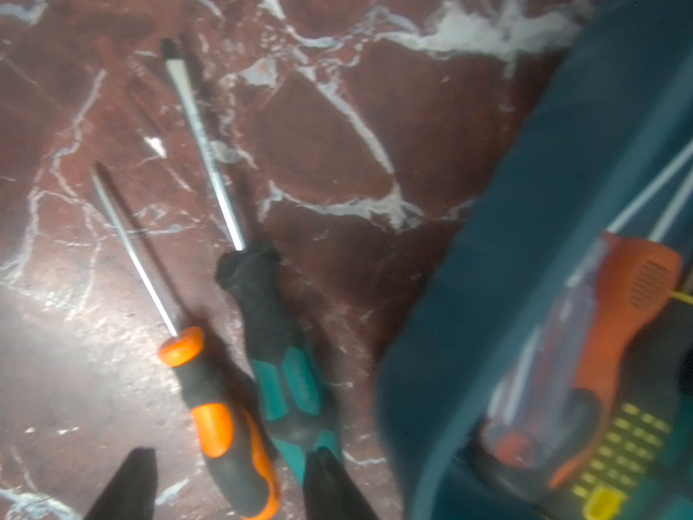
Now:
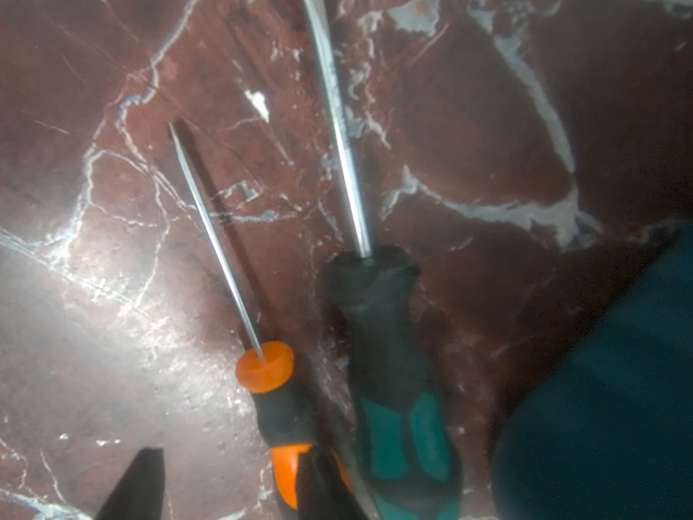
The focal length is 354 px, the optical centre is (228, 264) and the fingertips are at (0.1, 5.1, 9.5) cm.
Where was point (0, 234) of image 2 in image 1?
out of view
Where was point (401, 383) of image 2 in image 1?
[272, 342]
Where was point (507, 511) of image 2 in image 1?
[388, 451]
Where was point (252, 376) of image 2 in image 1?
[168, 354]
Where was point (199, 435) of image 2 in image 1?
[142, 415]
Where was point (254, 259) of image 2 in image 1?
[167, 263]
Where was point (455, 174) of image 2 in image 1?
[308, 183]
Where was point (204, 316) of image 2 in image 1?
[135, 313]
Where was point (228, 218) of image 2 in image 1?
[144, 233]
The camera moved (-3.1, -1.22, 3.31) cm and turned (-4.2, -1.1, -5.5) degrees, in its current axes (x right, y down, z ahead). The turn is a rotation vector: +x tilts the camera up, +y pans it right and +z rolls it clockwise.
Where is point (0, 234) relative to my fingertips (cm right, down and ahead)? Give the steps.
Same point in image 1: out of view, so can't triangulate
Depth ≈ 12.3 cm
Right of the camera = (x - centre x) × depth / focal length = (0 - 228) × 12.3 / 354 = -7.9 cm
Down from the camera = (y - centre y) × depth / focal length = (234 - 264) × 12.3 / 354 = -1.0 cm
Offset = (right, down, depth) - fingertips = (-7.9, -1.0, 12.3) - (0.1, 5.1, 9.5) = (-8.0, -6.1, 2.8) cm
Between the fingers? no
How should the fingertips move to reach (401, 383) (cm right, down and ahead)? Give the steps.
Same point in image 1: (272, 342)
Lens distortion: small
With the camera's turn undone = (272, 342) rotated by (4.2, 1.1, 5.5) degrees = (272, 319)
Disparity in x = 272 - 401 = -129 px
Pixels from centre = 272 - 228 = 44 px
Depth = (focal length × move right - pixels from centre × move ahead) / disparity = (354 × (-3.1) - 44 × 3.31) / (-129) = (-1097.4 - 145.64) / (-129) = -1243.04 / (-129) = 9.6 cm
Right of the camera ≈ 4.7 cm
Down from the camera ≈ 3.0 cm
Offset = (right, down, depth) - fingertips = (4.7, 3.0, 9.6) - (0.1, 5.1, 9.5) = (4.6, -2.1, 0.1) cm
Between the fingers? maybe
